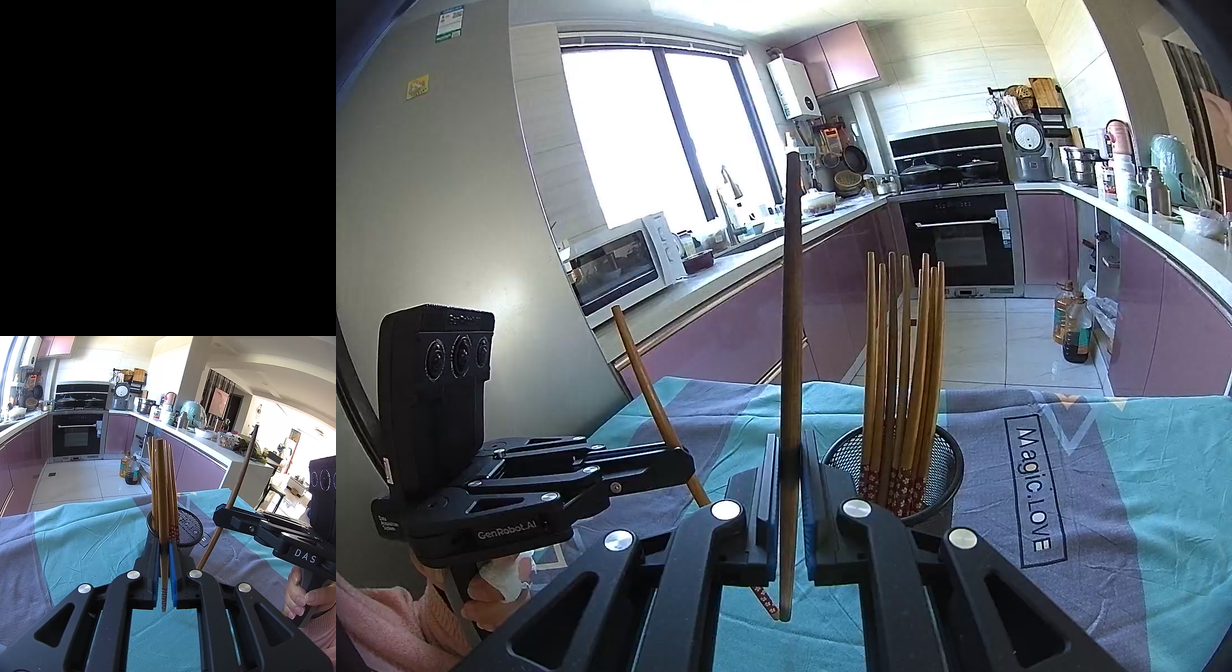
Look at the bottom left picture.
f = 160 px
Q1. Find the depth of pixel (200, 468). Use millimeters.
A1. About 952 mm.

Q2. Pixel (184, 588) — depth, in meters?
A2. Roughly 0.069 m.

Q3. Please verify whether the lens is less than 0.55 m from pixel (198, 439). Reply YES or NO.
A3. NO.

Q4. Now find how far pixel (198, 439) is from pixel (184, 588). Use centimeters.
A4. Just about 105.0 cm.

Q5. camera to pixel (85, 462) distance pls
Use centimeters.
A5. 208.5 cm, roughly.

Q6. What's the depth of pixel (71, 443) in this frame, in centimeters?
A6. The depth is 187.5 cm.

